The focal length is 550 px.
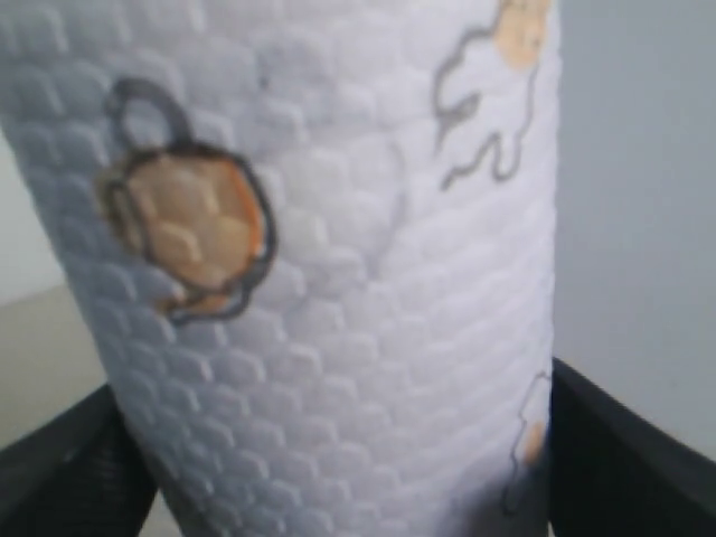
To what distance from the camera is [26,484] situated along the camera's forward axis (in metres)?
0.068

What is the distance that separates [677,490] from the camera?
0.070m

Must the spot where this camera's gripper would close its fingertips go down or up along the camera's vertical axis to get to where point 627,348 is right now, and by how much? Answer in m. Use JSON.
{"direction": "down", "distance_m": 0.052}

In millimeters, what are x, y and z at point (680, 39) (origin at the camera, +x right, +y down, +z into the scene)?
(214, -136, 368)

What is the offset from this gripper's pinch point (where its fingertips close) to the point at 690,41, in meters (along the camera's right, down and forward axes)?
(0.220, -0.165, 0.244)

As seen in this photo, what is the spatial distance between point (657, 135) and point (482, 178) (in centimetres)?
39.4

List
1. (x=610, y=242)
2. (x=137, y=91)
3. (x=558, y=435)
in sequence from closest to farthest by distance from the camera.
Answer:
(x=137, y=91) → (x=558, y=435) → (x=610, y=242)

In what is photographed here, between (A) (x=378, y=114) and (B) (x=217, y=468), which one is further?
(B) (x=217, y=468)

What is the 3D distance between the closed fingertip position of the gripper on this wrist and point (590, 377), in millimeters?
418

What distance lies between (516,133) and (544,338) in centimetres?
3.5

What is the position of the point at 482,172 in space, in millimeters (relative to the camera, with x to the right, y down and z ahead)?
(14, -8, 60)

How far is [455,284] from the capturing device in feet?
0.209

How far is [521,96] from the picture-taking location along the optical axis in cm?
6.1

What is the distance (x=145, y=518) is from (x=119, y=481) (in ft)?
0.052

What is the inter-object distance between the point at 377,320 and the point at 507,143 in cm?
2.4

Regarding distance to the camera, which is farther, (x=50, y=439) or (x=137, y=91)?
(x=50, y=439)

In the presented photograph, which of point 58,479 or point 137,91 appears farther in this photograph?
point 58,479

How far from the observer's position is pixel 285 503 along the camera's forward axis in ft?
0.243

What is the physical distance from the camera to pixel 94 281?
64mm

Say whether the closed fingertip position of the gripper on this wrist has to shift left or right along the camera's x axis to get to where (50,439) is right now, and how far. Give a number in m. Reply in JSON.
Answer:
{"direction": "left", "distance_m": 0.044}

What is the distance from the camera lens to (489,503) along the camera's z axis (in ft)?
0.272

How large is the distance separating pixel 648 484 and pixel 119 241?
0.073 m

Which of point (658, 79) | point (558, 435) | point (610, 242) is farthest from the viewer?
point (610, 242)

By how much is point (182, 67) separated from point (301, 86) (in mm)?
10

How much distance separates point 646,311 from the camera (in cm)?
43.1

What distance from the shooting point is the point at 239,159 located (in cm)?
5.1

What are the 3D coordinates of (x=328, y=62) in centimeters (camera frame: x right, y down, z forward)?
(-0.2, -1.6, 4.8)
